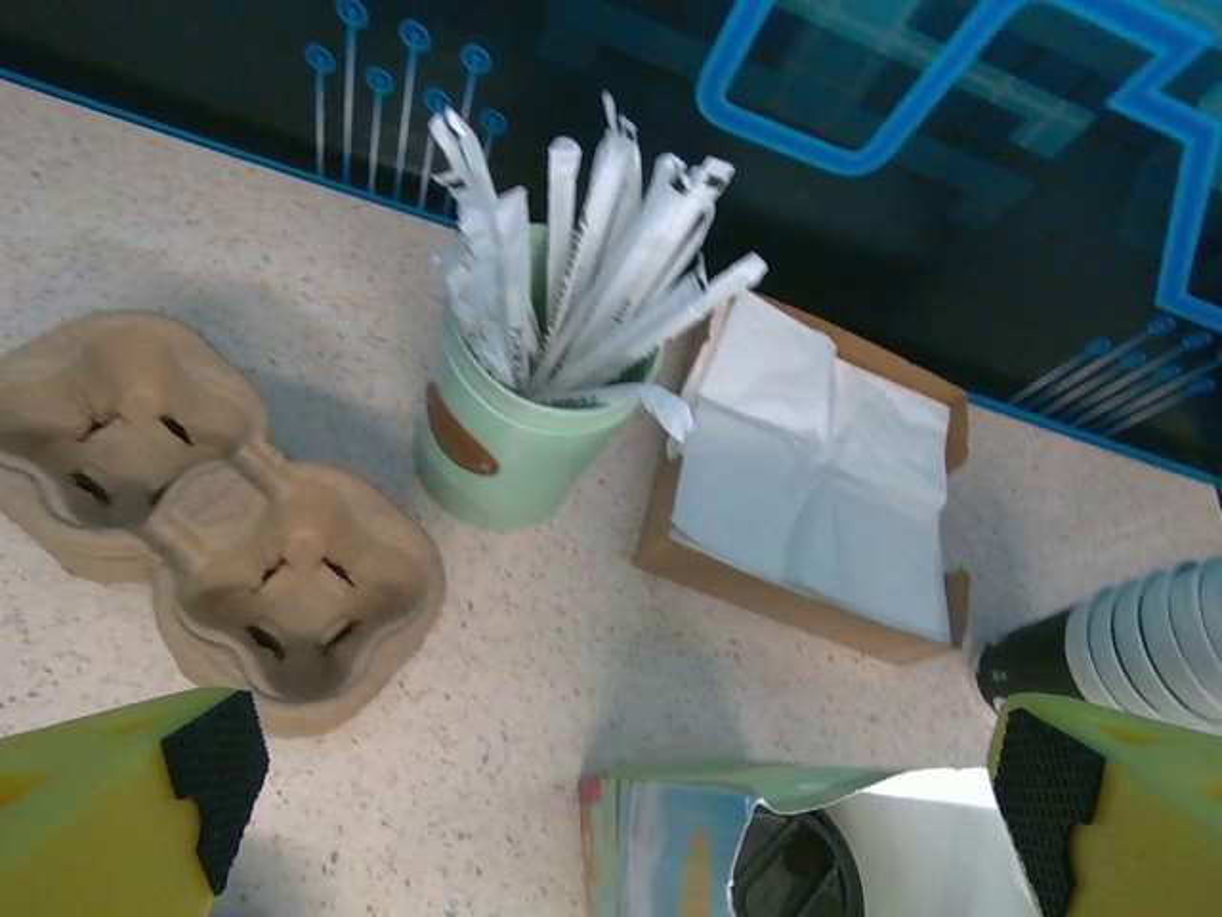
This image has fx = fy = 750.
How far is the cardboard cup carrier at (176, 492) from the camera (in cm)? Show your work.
True size ≈ 21.6 cm
Opposite edges: (12, 351), (392, 677)
Size in pixels = sqrt((392 - 12)^2 + (677 - 351)^2) = 501 px
Depth = focal length * true size / size in pixels = 750 * 21.6 / 501 = 32.3 cm
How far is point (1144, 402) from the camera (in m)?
0.65
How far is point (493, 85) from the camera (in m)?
0.46
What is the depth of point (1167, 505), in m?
0.68
